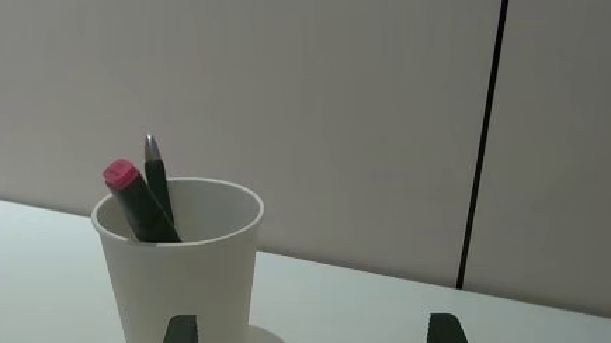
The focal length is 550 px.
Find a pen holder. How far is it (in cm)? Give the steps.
Pixel: (201, 276)
Edge pixels: (120, 312), (251, 276)
Span in the image = sqrt((251 - 120)^2 + (312 - 276)^2) = 136 px
Real span: about 7.1 cm
Distance = focal length * real span / span in the image = 550 * 7.1 / 136 = 28.7 cm
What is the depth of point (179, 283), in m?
0.264
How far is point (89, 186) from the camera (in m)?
0.539
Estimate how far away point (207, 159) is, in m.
0.480
